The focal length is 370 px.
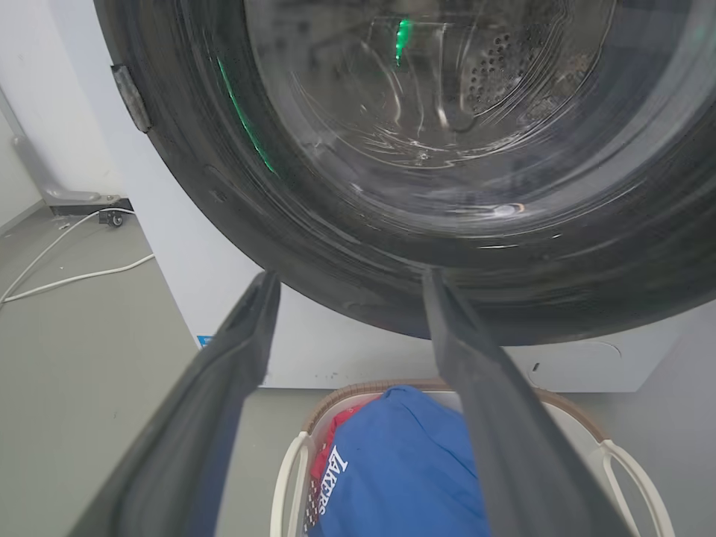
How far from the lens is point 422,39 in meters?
0.291

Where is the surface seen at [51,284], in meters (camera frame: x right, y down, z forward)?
(-0.713, 0.038, 0.829)

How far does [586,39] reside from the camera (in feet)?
0.904

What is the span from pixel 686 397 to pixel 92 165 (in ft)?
4.527

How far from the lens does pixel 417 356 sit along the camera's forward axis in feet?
1.558

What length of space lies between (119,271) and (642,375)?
1.024 metres

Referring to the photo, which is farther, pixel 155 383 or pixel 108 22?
pixel 155 383

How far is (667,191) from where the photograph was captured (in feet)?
0.916

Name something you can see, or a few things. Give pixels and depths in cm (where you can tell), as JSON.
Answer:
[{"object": "washing machine door", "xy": [330, 246], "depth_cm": 33.8}, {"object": "clear glass bowl", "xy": [420, 112]}, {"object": "white laundry basket", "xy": [629, 463]}, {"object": "grey floor", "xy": [33, 411], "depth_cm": 57.6}, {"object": "white washing machine", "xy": [218, 298], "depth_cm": 43.3}]

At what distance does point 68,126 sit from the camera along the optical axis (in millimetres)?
905

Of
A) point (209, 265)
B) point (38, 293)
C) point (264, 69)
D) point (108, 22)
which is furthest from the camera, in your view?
point (38, 293)

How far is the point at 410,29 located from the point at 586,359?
0.439m

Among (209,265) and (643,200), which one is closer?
(643,200)

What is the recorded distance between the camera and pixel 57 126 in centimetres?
90.7

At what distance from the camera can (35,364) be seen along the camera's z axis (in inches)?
25.69

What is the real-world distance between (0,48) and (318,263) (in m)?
1.054

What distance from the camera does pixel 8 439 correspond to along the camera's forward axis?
538mm

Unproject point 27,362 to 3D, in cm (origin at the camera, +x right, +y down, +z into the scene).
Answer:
(-60.6, 17.4, 65.3)
